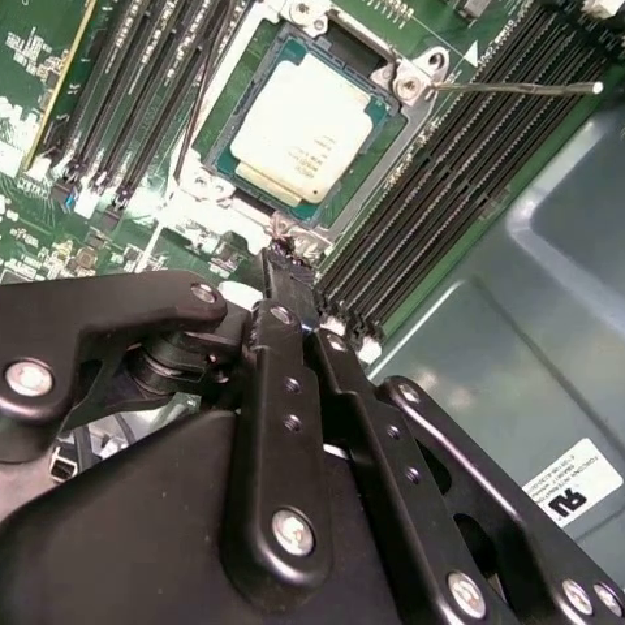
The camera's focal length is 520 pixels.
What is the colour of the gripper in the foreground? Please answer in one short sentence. The gripper is black.
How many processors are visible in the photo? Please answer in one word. One
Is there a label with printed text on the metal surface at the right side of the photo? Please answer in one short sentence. Yes, there is a printed label on the metal surface at the right.
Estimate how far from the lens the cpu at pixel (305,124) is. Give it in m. 0.188
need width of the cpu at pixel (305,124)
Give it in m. 0.042
